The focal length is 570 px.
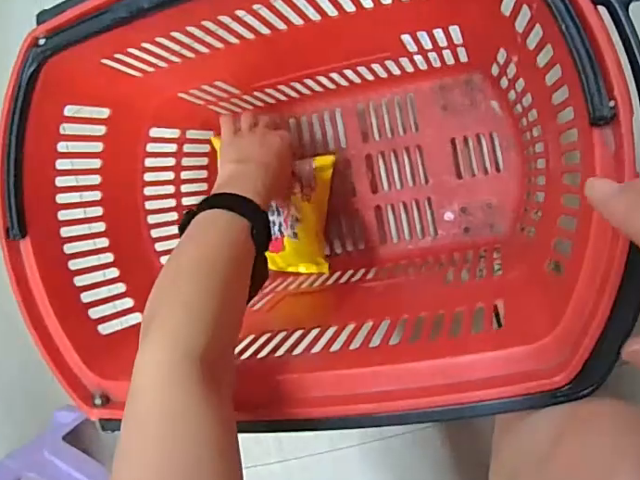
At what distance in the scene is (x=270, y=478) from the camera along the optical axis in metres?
0.762

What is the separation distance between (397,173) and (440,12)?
228mm

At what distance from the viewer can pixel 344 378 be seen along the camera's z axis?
37.3 cm

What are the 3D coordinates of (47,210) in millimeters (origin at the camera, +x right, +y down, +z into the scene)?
(-244, -22, 466)

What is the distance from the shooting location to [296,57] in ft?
1.637

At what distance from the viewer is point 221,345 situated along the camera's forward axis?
347mm

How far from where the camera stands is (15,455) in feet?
2.382

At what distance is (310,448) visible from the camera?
74.3 centimetres

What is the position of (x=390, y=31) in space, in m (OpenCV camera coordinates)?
(0.059, -0.183, 0.476)

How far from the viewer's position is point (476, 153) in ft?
2.002

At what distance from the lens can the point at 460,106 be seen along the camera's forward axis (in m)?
0.610

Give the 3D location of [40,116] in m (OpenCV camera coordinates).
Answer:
(-0.245, -0.100, 0.443)

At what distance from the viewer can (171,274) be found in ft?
1.179
